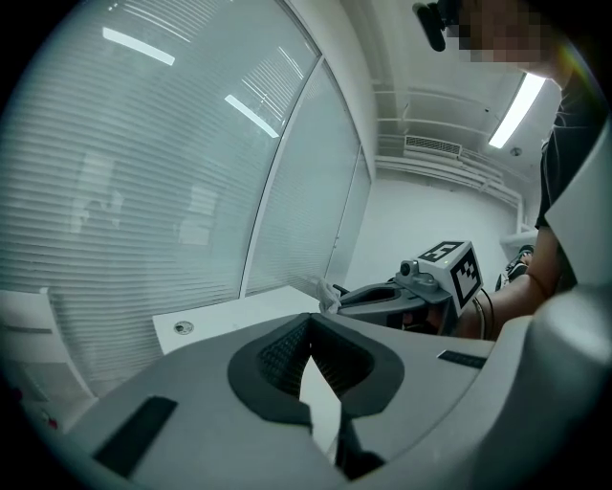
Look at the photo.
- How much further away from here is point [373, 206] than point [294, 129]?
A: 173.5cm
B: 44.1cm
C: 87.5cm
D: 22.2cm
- A
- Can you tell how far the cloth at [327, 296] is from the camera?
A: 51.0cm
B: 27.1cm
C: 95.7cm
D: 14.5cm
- D
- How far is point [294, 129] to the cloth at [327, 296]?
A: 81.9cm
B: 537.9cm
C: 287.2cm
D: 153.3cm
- A
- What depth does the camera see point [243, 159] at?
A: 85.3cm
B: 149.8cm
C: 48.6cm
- C
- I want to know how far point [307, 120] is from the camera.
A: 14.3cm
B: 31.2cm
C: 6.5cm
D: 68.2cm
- D
